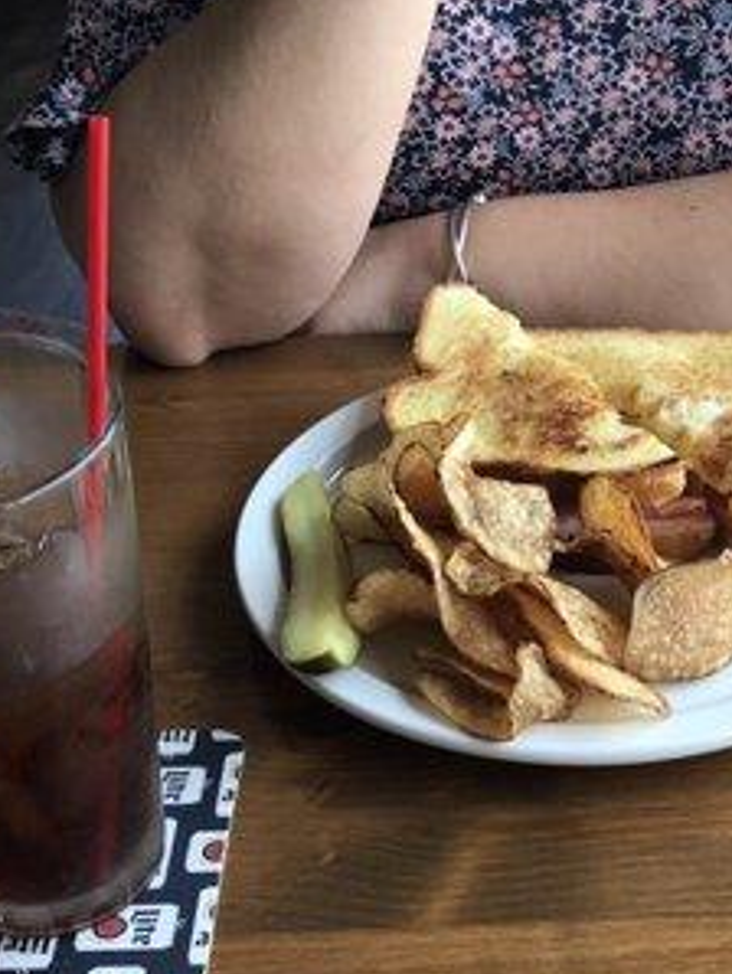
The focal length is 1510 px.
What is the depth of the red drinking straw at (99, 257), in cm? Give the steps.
Endpoints: (99, 114), (97, 438)
Actual size ≈ 12.0 cm
Apparent size = sqrt((99 - 97)^2 + (438 - 114)^2) = 324 px
Depth = focal length * actual size / apparent size = 1510 * 12.0 / 324 = 55.9 cm
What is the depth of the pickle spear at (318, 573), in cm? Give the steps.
Endpoints: (315, 471), (316, 675)
Actual size ≈ 10.1 cm
Apparent size = sqrt((316 - 315)^2 + (675 - 471)^2) = 204 px
Depth = focal length * actual size / apparent size = 1510 * 10.1 / 204 = 74.8 cm
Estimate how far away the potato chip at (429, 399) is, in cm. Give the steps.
Endpoints: (382, 409), (465, 393)
Actual size ≈ 4.5 cm
Apparent size = sqrt((465 - 382)^2 + (409 - 393)^2) = 85 px
Depth = focal length * actual size / apparent size = 1510 * 4.5 / 85 = 79.9 cm
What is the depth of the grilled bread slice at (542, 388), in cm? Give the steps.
Endpoints: (413, 348), (672, 457)
Actual size ≈ 15.0 cm
Apparent size = sqrt((672 - 413)^2 + (457 - 348)^2) = 281 px
Depth = focal length * actual size / apparent size = 1510 * 15.0 / 281 = 80.6 cm
